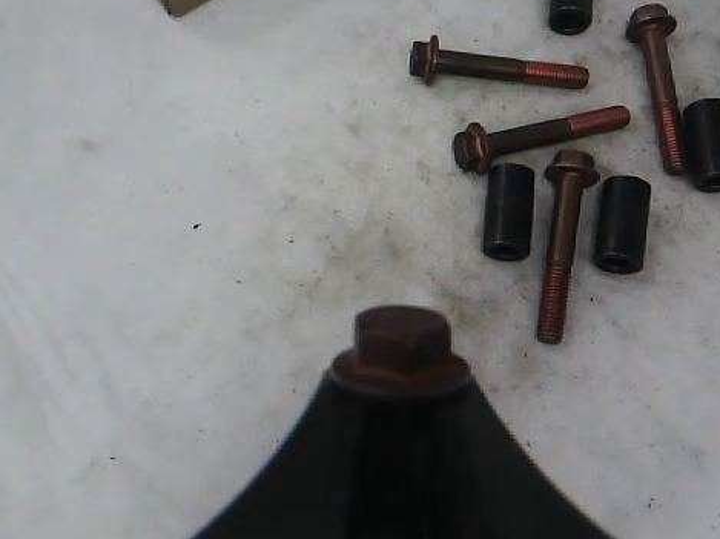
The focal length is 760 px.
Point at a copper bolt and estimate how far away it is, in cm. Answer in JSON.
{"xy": [573, 172], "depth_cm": 28.9}
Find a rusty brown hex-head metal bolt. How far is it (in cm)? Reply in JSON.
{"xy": [402, 357], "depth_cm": 10.4}
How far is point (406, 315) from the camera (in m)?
0.110
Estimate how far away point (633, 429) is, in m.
0.263
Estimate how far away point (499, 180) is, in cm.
28.3
